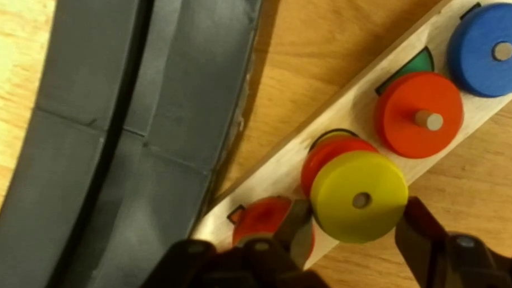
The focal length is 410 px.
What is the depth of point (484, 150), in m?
0.206
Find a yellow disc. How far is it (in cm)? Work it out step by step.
Location: (358, 195)
Edge pixels: (313, 210), (405, 183)
Apparent size = sqrt((405 - 313)^2 + (210 - 183)^2) = 96 px
Real size: about 3.5 cm
Depth = focal length * real size / apparent size = 410 * 3.5 / 96 = 14.9 cm
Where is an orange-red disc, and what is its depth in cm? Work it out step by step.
Location: (423, 91)
Edge pixels: (387, 146), (451, 82)
Apparent size = sqrt((451 - 387)^2 + (146 - 82)^2) = 91 px
Real size: about 3.6 cm
Depth = focal length * real size / apparent size = 410 * 3.6 / 91 = 16.2 cm
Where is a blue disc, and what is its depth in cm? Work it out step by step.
Location: (500, 23)
Edge pixels: (494, 3), (494, 96)
Apparent size = 96 - 3 = 93 px
Real size: about 3.7 cm
Depth = focal length * real size / apparent size = 410 * 3.7 / 93 = 16.3 cm
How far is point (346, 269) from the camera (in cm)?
21.6
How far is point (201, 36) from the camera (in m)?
0.161
